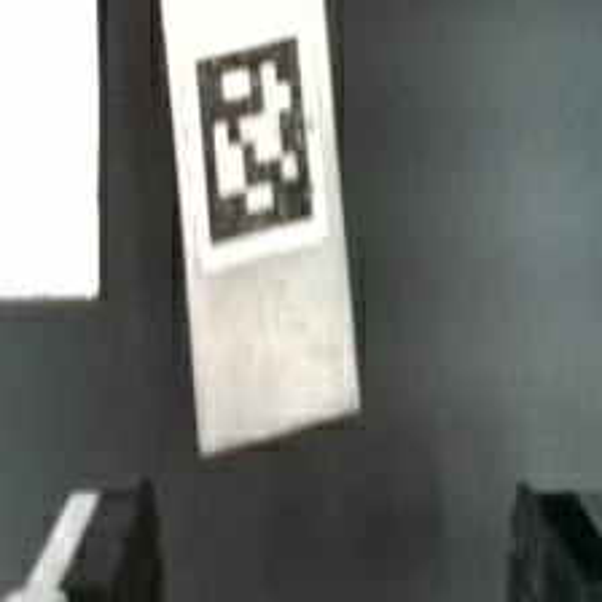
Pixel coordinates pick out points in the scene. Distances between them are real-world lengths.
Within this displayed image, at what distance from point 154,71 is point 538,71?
100 millimetres

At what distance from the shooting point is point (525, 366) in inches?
4.35

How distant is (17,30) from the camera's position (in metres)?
0.107

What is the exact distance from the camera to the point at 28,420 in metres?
0.106

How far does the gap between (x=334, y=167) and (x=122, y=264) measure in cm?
6.0

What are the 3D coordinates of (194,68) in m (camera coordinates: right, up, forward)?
(-0.020, 0.024, 0.078)

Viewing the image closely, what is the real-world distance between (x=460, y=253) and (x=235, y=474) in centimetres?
6.6

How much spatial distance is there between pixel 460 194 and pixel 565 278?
0.030 metres

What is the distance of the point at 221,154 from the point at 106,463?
0.193 ft

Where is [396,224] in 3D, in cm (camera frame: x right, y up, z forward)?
(2.4, 1.0, 11.0)

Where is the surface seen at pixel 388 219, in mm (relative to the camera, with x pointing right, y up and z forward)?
(22, 11, 110)

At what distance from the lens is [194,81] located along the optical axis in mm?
78

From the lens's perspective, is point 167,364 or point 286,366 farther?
point 167,364

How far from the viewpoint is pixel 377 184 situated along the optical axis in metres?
0.110

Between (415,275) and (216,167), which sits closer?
(216,167)

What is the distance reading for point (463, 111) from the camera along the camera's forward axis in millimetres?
111

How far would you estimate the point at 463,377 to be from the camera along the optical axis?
110 millimetres

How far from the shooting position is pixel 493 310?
111mm

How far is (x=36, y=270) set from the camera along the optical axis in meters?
0.106

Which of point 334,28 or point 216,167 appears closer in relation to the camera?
point 216,167

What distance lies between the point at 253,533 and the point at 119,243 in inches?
2.11
